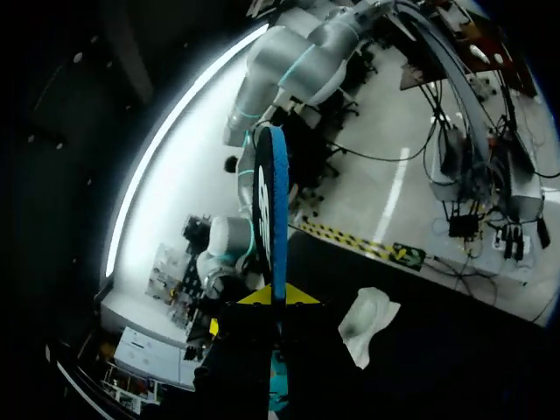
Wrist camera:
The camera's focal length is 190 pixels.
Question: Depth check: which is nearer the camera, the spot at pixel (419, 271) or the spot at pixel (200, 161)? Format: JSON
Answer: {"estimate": "spot at pixel (419, 271)"}

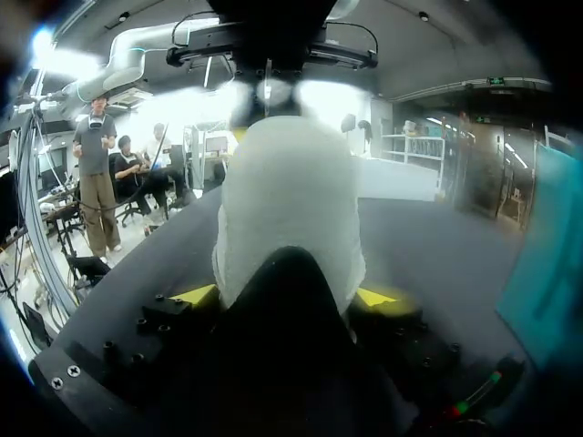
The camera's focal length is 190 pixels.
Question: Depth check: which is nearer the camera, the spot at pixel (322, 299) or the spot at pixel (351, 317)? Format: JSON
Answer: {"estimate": "spot at pixel (322, 299)"}

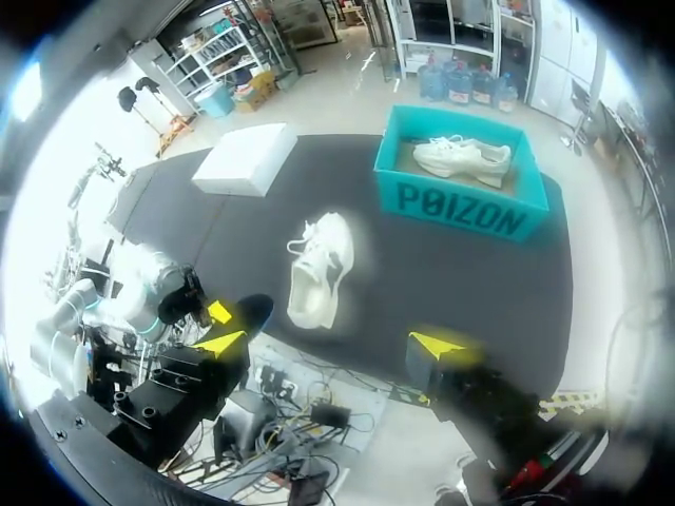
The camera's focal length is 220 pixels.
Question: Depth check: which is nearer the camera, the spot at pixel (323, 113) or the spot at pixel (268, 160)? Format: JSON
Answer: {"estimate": "spot at pixel (268, 160)"}

